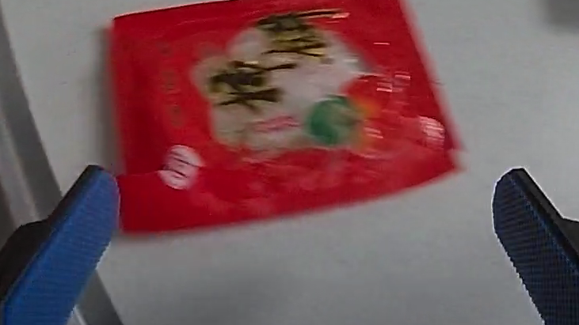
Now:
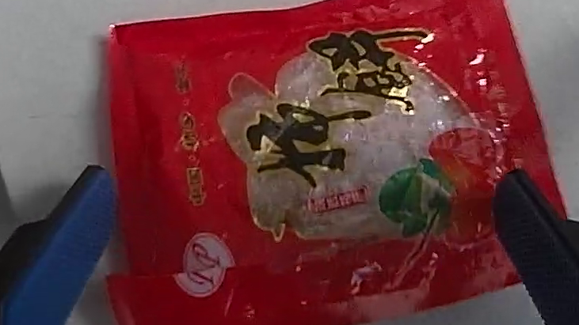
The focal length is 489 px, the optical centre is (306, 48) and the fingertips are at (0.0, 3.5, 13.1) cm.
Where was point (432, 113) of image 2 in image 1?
[344, 64]
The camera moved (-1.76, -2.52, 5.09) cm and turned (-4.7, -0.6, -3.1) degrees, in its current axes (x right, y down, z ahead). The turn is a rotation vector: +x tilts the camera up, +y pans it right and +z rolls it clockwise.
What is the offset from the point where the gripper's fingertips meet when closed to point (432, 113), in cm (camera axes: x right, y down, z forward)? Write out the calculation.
Same point in image 1: (344, 64)
Lens distortion: small
Without the rotation = (344, 64) rotated by (4.7, 0.6, 3.1) degrees = (349, 26)
Shift in y = 26 - 113 = -87 px
Pixels from centre = 26 - 48 = -22 px
Depth = (focal length * move down - pixels from centre * move ahead) / shift = (489 * (-2.52) - (-22) * 5.09) / (-87) = (-1232.28 - (-111.98)) / (-87) = -1120.3 / (-87) = 12.9 cm
Right of the camera = (x - centre x) * depth / focal length = (432 - 306) * 12.9 / 489 = 3.3 cm
Down from the camera = (y - centre y) * depth / focal length = (113 - 48) * 12.9 / 489 = 1.7 cm
From the fingertips = (right, down, depth) - fingertips = (3.3, 1.7, 12.9) - (0.0, 3.5, 13.1) = (3.3, -1.8, -0.2) cm
Between the fingers? maybe
